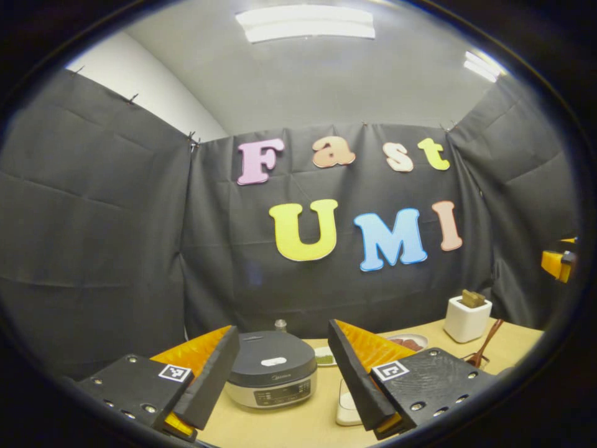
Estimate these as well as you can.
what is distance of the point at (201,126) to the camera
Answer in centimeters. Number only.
218.1
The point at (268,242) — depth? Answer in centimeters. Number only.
101.2
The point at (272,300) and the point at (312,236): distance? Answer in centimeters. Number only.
42.1
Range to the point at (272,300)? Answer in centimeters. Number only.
92.8
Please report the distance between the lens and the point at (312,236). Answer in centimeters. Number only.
100.6
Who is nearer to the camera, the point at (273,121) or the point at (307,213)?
point at (307,213)
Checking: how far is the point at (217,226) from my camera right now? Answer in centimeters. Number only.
107.1
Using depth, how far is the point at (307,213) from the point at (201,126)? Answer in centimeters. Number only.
231.0
